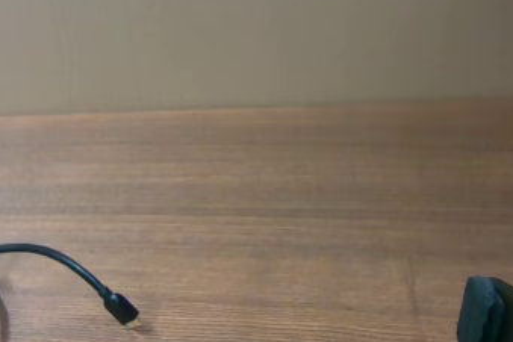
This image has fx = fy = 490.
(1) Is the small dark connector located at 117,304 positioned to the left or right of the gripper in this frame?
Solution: left
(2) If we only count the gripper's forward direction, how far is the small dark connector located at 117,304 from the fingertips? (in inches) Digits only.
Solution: 6.7
